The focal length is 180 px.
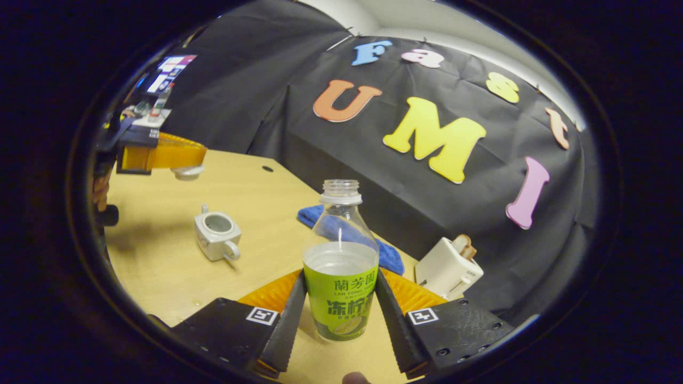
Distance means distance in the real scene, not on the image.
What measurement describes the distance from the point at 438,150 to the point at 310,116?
2.340 feet

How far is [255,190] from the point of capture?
535 mm

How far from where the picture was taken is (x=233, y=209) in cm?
37.2

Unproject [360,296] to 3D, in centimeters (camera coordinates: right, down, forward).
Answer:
(1.3, 8.8, 11.1)

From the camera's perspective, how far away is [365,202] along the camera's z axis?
0.687 m

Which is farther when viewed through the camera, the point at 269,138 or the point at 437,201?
the point at 269,138

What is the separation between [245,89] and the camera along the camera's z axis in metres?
0.770

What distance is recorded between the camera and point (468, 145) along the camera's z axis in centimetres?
52.2

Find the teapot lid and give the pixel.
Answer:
(187,172)

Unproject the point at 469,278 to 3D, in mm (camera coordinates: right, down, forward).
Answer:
(322, 236, 298)

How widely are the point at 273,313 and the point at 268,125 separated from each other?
1.273m

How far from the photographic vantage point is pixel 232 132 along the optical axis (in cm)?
90.3

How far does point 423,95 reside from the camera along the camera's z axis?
61.0 cm

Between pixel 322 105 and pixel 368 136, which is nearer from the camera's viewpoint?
pixel 368 136

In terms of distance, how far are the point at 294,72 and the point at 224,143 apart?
0.800 metres

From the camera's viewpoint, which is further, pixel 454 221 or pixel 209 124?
pixel 209 124

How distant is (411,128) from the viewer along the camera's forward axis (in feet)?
2.050

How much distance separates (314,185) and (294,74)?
105.0 cm
